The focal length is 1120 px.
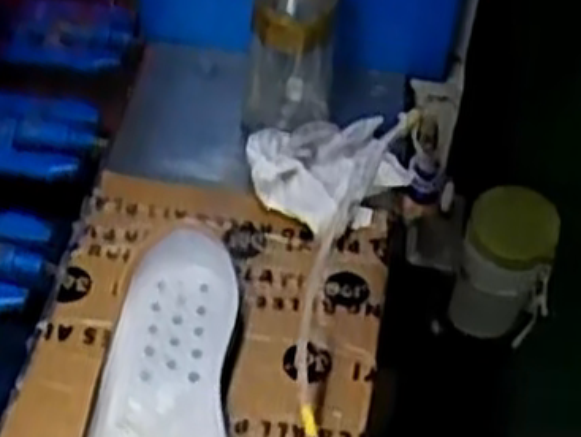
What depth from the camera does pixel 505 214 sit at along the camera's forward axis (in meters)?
0.870

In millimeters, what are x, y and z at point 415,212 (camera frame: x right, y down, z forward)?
(94, -4, 845)

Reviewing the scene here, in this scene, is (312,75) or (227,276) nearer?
(227,276)

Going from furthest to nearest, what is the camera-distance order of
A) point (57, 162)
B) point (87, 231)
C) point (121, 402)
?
point (57, 162), point (87, 231), point (121, 402)

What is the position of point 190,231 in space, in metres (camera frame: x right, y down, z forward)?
(-0.070, 0.009, 0.795)

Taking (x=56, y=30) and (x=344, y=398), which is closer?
(x=344, y=398)

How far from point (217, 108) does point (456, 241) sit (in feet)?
0.748

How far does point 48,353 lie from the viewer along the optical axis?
2.498ft

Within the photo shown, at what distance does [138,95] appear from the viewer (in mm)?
905

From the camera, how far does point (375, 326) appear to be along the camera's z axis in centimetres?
77.6

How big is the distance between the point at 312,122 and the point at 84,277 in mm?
203

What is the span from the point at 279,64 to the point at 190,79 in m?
0.083

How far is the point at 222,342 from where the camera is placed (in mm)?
756

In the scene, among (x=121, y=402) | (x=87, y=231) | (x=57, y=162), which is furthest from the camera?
(x=57, y=162)

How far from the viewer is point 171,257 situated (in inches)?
30.71

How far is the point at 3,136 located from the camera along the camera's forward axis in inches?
35.98

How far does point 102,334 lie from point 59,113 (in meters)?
0.244

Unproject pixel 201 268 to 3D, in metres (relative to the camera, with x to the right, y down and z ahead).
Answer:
(-0.061, 0.034, 0.783)

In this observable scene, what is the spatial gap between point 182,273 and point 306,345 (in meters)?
0.098

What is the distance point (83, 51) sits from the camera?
967 millimetres

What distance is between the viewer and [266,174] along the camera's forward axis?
0.835 m

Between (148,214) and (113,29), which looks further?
(113,29)

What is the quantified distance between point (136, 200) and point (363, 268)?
176 mm
